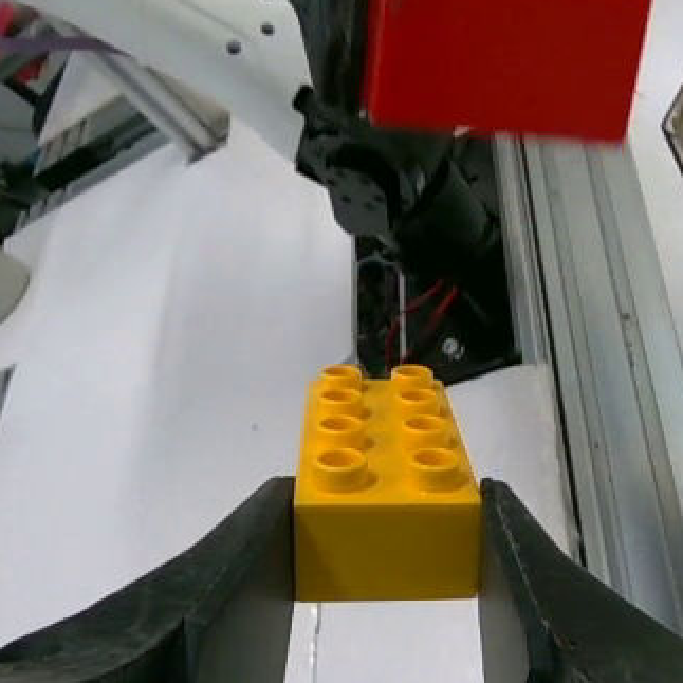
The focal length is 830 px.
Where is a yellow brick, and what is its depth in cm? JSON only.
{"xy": [390, 481], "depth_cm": 14.1}
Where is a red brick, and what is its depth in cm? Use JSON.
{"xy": [510, 26], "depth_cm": 9.4}
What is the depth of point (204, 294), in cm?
66.0
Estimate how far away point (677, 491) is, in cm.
38.5
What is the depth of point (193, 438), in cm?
57.9
